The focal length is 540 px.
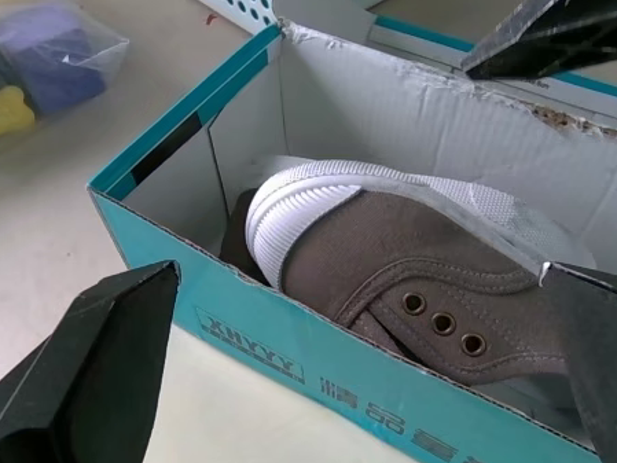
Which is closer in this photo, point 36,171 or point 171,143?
point 171,143

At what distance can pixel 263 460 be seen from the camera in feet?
0.744

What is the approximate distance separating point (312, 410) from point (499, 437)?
0.317 ft

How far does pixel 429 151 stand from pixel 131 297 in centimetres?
21.1

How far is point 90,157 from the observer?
0.355 metres

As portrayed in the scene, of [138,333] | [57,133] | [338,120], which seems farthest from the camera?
[57,133]

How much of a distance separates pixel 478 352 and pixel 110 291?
0.456 feet

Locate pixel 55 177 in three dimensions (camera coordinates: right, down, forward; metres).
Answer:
(-0.159, -0.033, 0.344)

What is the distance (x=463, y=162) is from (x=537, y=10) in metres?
0.125

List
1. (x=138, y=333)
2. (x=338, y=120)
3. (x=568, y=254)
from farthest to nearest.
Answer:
(x=338, y=120) > (x=568, y=254) > (x=138, y=333)

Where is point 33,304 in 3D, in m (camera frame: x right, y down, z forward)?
(-0.143, 0.038, 0.282)

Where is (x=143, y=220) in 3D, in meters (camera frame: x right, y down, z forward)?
(-0.058, -0.004, 0.194)

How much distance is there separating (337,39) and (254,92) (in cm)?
4.8

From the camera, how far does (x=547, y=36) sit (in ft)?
0.467

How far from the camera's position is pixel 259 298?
7.29 inches

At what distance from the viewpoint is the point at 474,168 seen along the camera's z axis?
0.853 feet

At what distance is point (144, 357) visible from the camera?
8.5cm

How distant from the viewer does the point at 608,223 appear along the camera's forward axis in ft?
0.789

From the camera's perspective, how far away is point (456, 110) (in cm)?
24.5

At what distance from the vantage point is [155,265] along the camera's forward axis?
0.100 m

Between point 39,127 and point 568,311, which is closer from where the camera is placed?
point 568,311

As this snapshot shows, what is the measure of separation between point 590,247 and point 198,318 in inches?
7.24

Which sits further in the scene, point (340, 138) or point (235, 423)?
point (340, 138)
